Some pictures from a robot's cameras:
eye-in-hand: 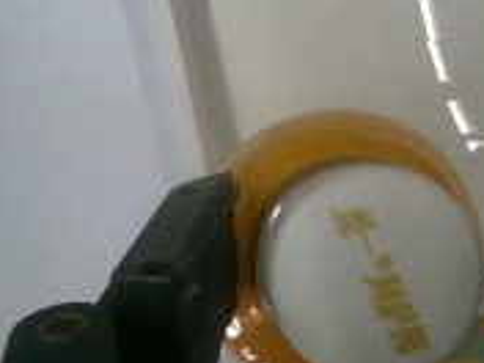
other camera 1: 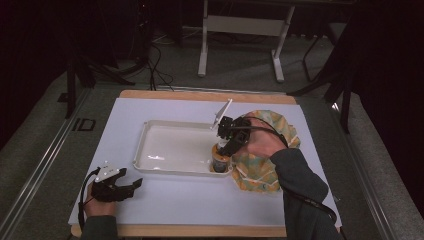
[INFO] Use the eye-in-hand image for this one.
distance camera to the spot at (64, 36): 25.7cm
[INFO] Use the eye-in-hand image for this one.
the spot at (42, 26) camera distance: 25.7cm
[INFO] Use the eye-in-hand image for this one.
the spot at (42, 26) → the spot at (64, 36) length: 1.0cm
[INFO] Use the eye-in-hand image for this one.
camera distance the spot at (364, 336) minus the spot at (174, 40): -13.5cm
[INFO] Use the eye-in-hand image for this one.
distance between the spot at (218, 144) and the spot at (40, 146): 7.3cm
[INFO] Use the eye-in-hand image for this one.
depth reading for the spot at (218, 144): 24.7cm
